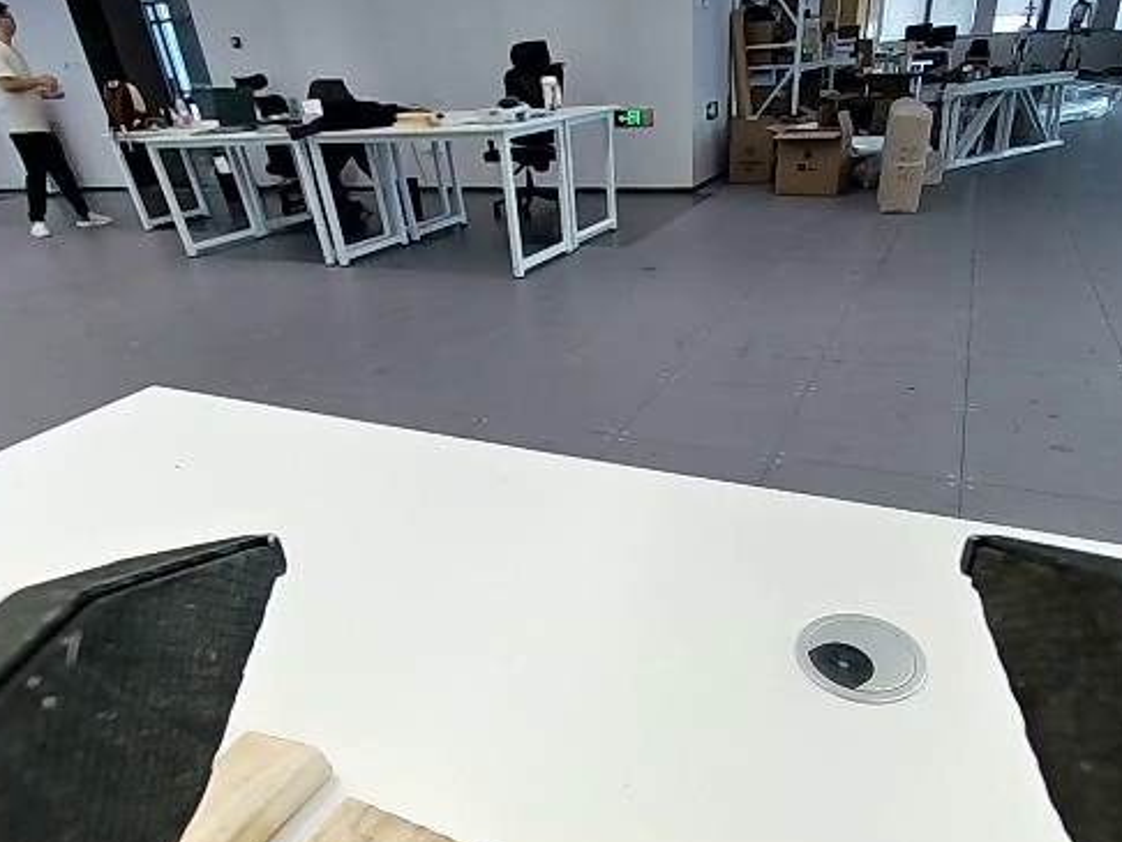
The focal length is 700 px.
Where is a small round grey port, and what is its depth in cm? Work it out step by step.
Position in the image: (859, 656)
Endpoints: (797, 658), (924, 658)
Span in pixels = 924 - 797 = 127 px
True span ~ 5.7 cm
Distance from the camera = focal length * true span / span in pixels = 700 * 5.7 / 127 = 31.4 cm
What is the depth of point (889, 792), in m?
0.269
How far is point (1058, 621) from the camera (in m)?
0.080
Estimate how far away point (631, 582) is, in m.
0.383
